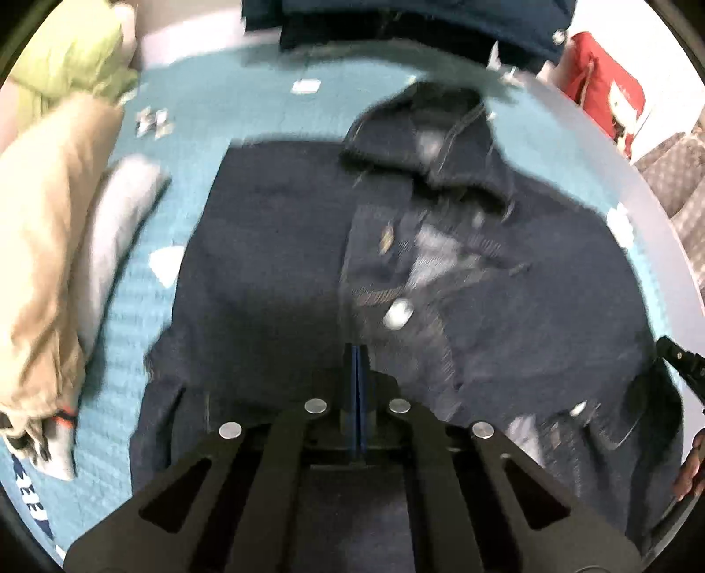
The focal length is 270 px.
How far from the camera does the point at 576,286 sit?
175 mm

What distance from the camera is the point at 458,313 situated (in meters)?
0.16

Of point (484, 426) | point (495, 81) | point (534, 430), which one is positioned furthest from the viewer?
point (495, 81)

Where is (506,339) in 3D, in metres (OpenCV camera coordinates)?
(0.101, 0.036, 0.154)

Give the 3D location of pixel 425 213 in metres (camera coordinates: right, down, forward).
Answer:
(0.055, -0.054, 0.195)

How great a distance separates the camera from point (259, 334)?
0.462 feet

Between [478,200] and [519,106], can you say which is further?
[519,106]

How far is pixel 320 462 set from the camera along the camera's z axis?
65 millimetres

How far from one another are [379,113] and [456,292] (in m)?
0.17

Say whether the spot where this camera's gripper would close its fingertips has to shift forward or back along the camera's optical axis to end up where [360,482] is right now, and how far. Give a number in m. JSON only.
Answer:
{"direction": "back", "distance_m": 0.021}

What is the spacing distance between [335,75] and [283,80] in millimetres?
89

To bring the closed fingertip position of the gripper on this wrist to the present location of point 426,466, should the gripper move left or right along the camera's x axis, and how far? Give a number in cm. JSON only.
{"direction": "right", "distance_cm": 1.8}

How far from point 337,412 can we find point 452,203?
0.592 feet

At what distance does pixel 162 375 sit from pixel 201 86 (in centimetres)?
50.2

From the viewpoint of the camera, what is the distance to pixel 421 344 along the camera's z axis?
14.7 centimetres

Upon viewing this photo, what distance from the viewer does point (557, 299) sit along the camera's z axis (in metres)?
0.17

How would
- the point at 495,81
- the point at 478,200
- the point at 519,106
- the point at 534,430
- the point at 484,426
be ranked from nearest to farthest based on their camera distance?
1. the point at 484,426
2. the point at 534,430
3. the point at 478,200
4. the point at 519,106
5. the point at 495,81

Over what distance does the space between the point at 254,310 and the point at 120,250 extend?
0.14m

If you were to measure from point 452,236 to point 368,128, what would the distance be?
111 millimetres

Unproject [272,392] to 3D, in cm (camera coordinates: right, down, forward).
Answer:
(-4.1, 5.5, 12.8)

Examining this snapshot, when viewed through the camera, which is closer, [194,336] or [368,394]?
[368,394]

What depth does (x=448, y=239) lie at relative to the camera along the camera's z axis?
17.8 centimetres

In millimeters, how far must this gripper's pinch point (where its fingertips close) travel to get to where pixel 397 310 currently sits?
40

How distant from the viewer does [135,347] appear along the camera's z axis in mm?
138

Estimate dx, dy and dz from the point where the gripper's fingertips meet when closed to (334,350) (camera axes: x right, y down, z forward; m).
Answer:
(-0.009, 0.001, 0.012)

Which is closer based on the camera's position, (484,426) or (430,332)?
(484,426)

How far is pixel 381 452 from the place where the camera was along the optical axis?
67 mm
